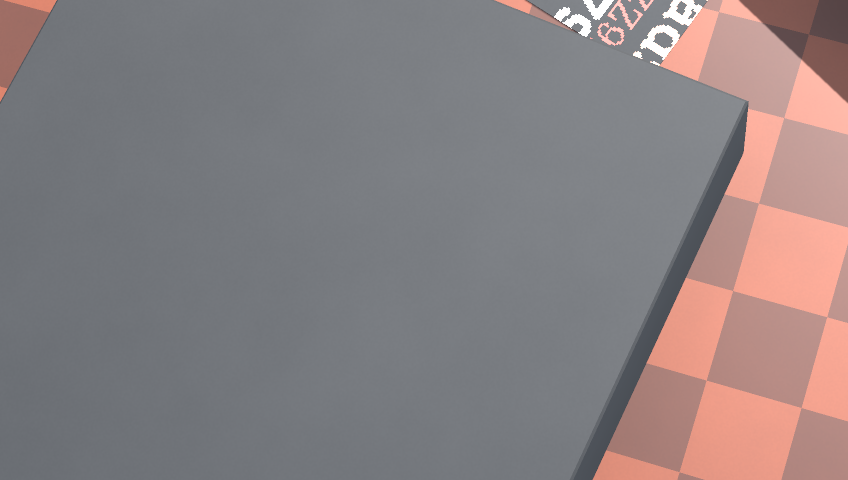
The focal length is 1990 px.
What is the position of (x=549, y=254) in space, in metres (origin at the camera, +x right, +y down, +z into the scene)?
(0.036, 0.004, 0.563)

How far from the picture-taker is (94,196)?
585 mm

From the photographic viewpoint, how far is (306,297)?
56.8 centimetres

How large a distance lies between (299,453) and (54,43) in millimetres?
149

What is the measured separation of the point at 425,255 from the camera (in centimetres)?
56.7

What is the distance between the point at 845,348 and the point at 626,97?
101mm

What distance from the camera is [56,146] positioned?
59.1cm

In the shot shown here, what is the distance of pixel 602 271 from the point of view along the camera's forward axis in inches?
22.03

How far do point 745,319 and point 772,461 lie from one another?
0.044 metres

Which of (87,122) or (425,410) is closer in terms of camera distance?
(425,410)

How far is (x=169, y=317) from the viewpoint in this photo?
571mm

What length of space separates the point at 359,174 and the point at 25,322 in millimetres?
106

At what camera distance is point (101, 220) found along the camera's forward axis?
58.2cm

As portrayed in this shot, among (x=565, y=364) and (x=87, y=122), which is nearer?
(x=565, y=364)

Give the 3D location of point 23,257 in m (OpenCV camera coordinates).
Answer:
(-0.117, 0.005, 0.582)

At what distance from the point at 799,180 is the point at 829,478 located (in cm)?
9.2

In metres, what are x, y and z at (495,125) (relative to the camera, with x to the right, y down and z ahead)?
(0.021, -0.033, 0.576)

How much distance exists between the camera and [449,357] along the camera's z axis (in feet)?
1.829

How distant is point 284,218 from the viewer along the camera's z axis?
1.888ft

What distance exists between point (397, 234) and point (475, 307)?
32 mm
